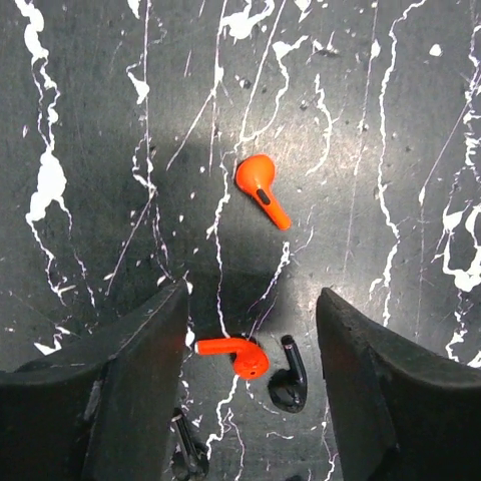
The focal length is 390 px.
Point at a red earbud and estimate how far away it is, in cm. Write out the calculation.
Pixel: (253, 363)
Opposite edges: (210, 339), (267, 370)
Size in pixels = √((267 - 210)² + (370 - 339)²) = 65 px
Physical size ≈ 2.8 cm
Distance = focal length · physical size / size in pixels = 390 · 2.8 / 65 = 16.8 cm
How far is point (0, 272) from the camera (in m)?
0.16
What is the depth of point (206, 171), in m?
0.16
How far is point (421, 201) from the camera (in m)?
0.18
